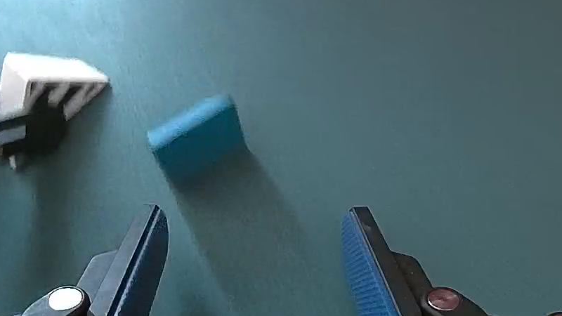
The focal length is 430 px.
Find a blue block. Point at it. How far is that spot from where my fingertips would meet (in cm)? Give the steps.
Where the fingertips would meet: pixel (254, 221), depth: about 12.9 cm
Blue block: pixel (200, 135), depth: about 13.8 cm
Ahead = object depth - fingertip depth = 13.8 - 12.9 = 0.9 cm
Right of the fingertips: about -1.7 cm
Down from the fingertips: about -2.6 cm
Straight-line distance = sqrt(ahead^2 + right^2 + down^2) = sqrt(0.9^2 + (-1.7)^2 + (-2.6)^2) = 3.2 cm
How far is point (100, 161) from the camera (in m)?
0.161
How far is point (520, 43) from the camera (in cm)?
16.3
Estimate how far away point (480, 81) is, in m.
0.154
